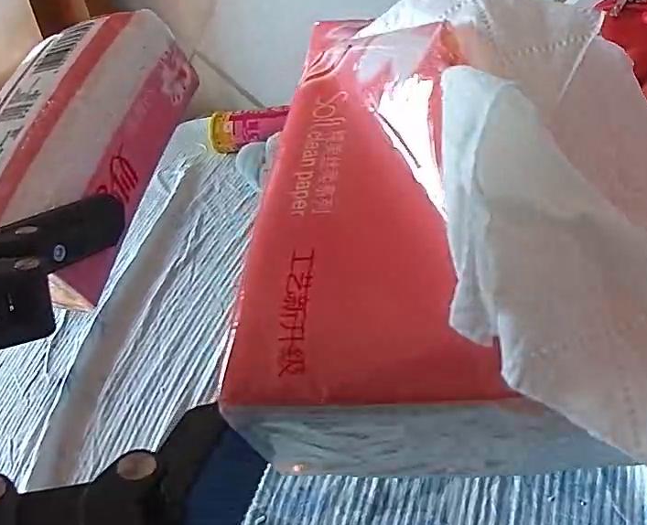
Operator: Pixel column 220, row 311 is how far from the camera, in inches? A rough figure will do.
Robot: 27 in
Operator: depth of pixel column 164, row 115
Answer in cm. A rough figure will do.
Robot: 22 cm
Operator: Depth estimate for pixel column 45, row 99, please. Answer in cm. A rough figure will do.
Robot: 19 cm
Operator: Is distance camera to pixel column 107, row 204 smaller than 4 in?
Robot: Nope
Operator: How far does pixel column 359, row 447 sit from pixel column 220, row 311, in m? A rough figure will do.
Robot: 0.60 m
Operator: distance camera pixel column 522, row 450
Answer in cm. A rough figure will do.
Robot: 8 cm
